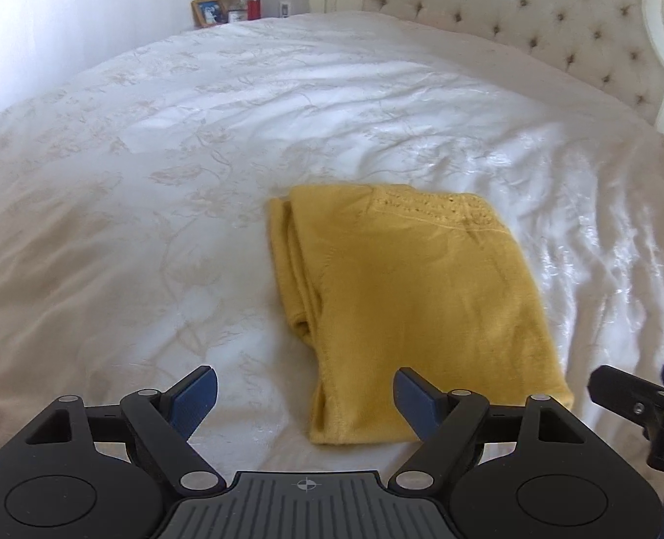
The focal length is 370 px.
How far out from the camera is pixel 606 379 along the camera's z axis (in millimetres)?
127

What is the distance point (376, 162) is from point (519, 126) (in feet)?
1.255

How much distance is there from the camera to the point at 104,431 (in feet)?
0.242

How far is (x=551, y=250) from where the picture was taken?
1.229 feet

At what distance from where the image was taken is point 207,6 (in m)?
1.399

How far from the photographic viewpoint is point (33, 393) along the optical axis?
0.189 m

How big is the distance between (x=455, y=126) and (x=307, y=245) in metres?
0.415

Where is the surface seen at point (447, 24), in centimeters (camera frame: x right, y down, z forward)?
(48.5, -99.8, 117.8)

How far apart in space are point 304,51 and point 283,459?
836mm

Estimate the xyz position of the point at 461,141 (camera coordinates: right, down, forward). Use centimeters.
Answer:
(20.7, -20.4, 52.9)

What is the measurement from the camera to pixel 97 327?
0.239 m

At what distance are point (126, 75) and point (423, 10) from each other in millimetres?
1195

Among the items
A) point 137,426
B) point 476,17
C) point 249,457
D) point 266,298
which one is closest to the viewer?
point 137,426

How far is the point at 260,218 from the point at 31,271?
24.1 centimetres

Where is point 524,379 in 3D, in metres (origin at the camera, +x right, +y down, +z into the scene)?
(0.150, 0.082, 0.244)

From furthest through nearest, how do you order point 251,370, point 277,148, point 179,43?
point 179,43
point 277,148
point 251,370

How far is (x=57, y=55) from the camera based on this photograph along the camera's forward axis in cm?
94.0

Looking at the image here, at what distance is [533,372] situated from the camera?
24.8cm

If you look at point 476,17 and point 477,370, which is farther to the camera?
point 476,17

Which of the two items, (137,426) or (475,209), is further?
(475,209)

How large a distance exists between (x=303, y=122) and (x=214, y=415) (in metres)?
0.435

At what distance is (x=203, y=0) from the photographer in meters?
1.385

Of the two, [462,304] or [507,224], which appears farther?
[507,224]
